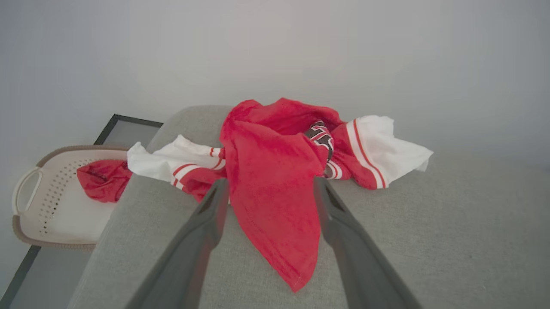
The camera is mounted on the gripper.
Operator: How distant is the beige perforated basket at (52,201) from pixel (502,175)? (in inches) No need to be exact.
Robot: 37 inches
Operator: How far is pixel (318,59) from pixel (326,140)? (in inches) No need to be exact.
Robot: 9 inches
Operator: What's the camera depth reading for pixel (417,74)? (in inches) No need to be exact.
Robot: 15 inches
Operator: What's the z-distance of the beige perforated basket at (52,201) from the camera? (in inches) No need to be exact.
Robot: 19 inches
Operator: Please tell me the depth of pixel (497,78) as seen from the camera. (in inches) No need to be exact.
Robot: 14 inches
